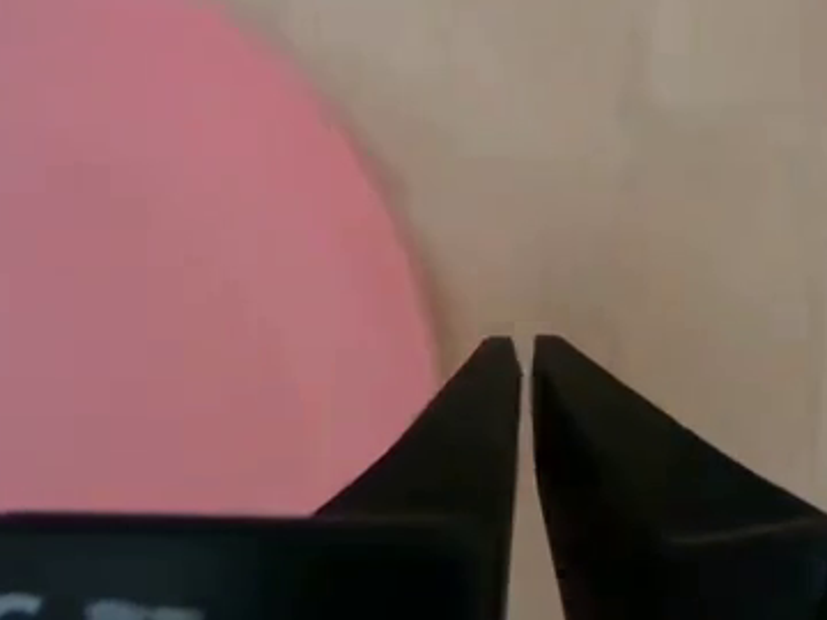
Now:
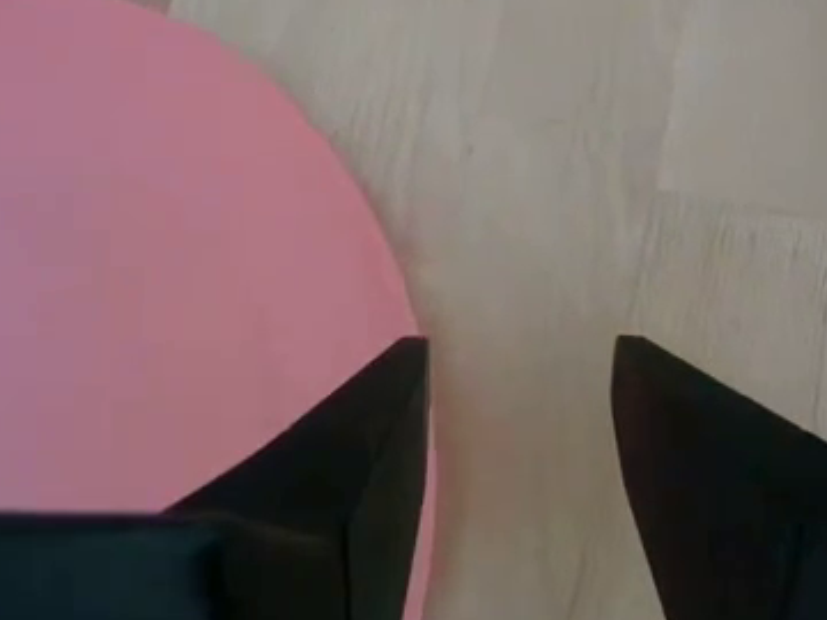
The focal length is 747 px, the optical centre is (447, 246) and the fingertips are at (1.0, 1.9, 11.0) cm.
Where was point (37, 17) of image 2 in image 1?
out of view
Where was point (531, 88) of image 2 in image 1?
[502, 4]
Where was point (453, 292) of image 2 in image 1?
[436, 219]
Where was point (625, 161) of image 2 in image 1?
[607, 75]
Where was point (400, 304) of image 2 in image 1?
[394, 250]
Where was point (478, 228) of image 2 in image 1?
[456, 149]
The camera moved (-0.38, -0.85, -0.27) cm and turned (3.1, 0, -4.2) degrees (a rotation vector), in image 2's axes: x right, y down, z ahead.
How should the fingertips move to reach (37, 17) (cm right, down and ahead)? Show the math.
In image 1: out of view, so can't triangulate
Depth by eye ≈ 20.9 cm
Right of the camera ≈ -11.6 cm
Down from the camera ≈ -6.5 cm
Offset = (right, down, depth) − fingertips = (-11.6, -6.5, 20.9) − (1.0, 1.9, 11.0) = (-12.6, -8.4, 9.9) cm
Would the fingertips close on that exact spot? no
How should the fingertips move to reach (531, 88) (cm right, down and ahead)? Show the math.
In image 1: (502, 4)
Lens distortion: small
With the camera's turn undone = (502, 4) rotated by (-3.1, 0, 4.2) degrees = (517, 52)
Shift in y = 52 − 88 = -36 px
Pixels from centre = 52 − 246 = -194 px
Depth = (focal length × move down − pixels from centre × move ahead) ÷ shift = (747 × (-0.85) − (-194) × (-0.27)) ÷ (-36) = (-634.95 − 52.38) ÷ (-36) = -687.33 ÷ (-36) = 19.1 cm
Right of the camera = (x − centre x) × depth ÷ focal length = (531 − 447) × 19.1 ÷ 747 = 2.1 cm
Down from the camera = (y − centre y) × depth ÷ focal length = (88 − 246) × 19.1 ÷ 747 = -4.0 cm
Offset = (right, down, depth) − fingertips = (2.1, -4.0, 19.1) − (1.0, 1.9, 11.0) = (1.1, -5.9, 8.1) cm
Would the fingertips close on that exact spot? no
